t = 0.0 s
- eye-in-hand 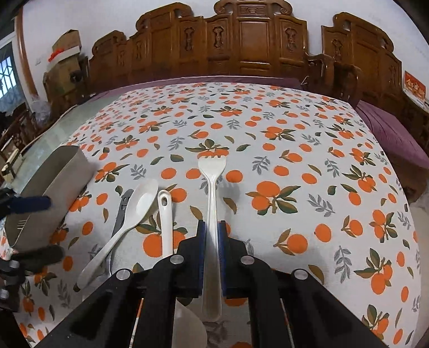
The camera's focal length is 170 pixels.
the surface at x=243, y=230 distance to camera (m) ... 0.161
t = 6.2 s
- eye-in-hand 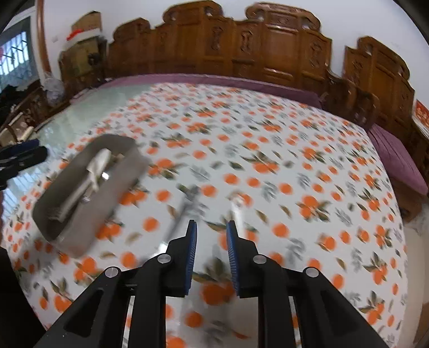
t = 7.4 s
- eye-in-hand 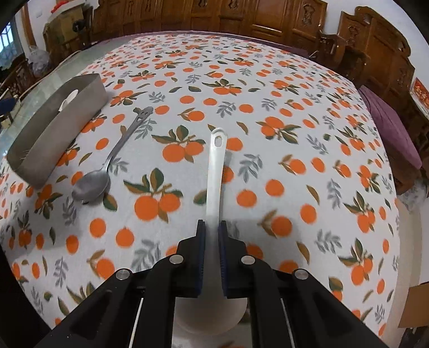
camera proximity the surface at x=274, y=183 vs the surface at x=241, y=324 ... surface at x=241, y=324
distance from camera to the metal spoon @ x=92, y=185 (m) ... 0.156
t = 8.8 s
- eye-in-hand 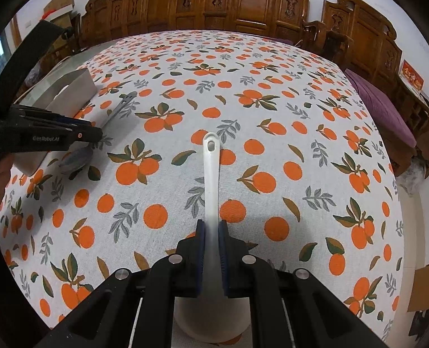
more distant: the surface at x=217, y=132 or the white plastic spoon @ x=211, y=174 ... surface at x=217, y=132
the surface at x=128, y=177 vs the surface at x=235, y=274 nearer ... surface at x=235, y=274
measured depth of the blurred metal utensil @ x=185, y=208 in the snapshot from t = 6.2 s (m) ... 0.231
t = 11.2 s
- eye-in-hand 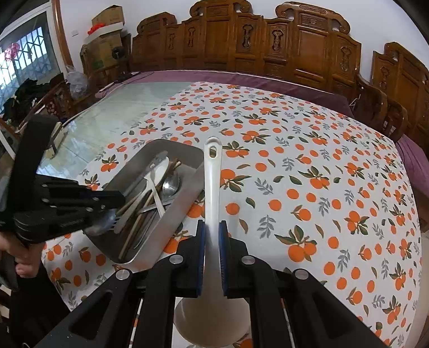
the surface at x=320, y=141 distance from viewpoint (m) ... 0.358
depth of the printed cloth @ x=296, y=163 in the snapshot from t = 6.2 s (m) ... 0.296
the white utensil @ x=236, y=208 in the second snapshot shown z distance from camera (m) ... 0.231
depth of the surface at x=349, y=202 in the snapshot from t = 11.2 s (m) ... 0.243
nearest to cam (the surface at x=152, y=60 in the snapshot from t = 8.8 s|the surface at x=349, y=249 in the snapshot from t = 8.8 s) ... surface at x=349, y=249 in the snapshot from t = 8.8 s
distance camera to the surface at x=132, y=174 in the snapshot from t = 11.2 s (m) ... 0.282
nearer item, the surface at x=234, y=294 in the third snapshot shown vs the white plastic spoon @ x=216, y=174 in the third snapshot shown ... surface at x=234, y=294 in the third snapshot shown
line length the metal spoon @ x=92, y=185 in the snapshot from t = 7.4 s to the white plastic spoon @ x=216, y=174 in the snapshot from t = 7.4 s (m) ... 0.136
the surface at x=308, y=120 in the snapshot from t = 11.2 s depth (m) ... 0.423
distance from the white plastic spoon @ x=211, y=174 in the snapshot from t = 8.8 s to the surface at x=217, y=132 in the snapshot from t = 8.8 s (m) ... 0.055
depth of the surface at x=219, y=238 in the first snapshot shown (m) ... 0.099
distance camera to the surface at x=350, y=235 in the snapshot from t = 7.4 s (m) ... 0.141
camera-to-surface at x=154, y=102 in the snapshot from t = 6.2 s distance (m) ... 0.497
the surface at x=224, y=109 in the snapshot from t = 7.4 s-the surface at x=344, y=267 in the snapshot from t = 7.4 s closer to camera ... surface at x=344, y=267 in the snapshot from t = 7.4 s
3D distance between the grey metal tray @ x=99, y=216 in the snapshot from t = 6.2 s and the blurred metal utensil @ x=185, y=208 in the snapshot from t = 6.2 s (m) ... 0.123
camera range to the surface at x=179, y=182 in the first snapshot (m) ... 0.214
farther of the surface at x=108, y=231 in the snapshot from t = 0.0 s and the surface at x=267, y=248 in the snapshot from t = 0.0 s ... surface at x=108, y=231 in the snapshot from t = 0.0 s
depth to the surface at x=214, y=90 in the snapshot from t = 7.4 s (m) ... 0.255
